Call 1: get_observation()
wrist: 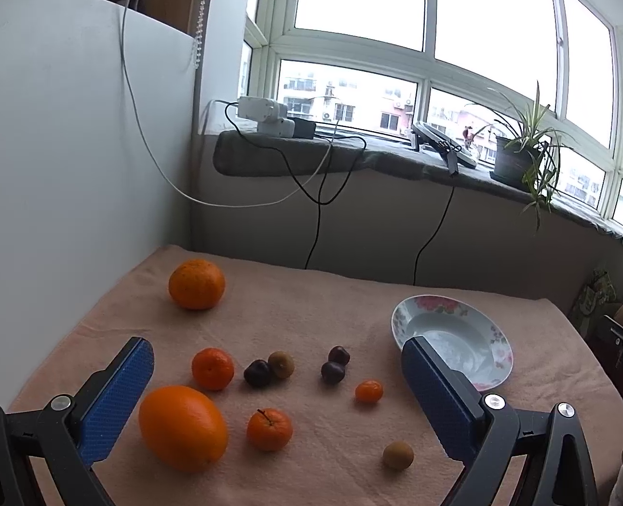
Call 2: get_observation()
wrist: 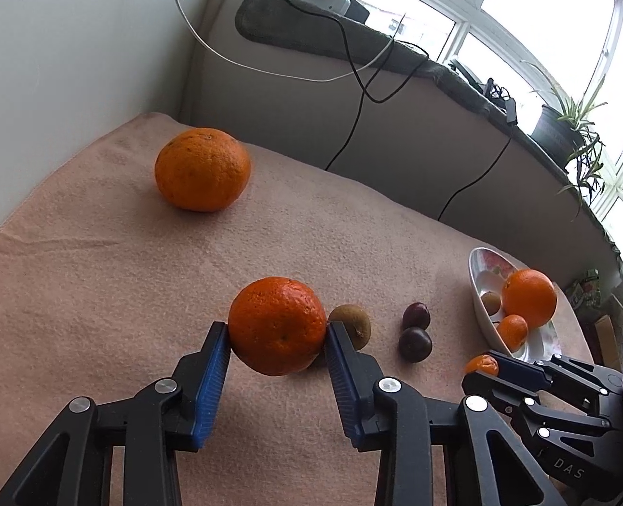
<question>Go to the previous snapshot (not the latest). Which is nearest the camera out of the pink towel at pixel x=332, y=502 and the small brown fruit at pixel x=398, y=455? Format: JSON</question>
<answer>{"value": "pink towel"}</answer>
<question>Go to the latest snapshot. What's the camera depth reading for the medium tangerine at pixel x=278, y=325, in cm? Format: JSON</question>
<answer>{"value_cm": 10.3}</answer>
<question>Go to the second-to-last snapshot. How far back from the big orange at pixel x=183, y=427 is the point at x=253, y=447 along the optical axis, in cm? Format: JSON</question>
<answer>{"value_cm": 4.6}</answer>
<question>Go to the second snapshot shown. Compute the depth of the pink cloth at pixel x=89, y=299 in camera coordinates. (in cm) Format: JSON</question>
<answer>{"value_cm": 12.6}</answer>
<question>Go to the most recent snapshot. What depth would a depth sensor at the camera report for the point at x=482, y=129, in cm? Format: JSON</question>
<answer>{"value_cm": 42.5}</answer>
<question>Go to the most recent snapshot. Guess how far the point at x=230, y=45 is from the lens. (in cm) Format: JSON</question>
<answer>{"value_cm": 35.1}</answer>
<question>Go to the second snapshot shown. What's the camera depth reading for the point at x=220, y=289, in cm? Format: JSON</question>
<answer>{"value_cm": 17.2}</answer>
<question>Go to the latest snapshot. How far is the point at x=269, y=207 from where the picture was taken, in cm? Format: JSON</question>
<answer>{"value_cm": 24.8}</answer>
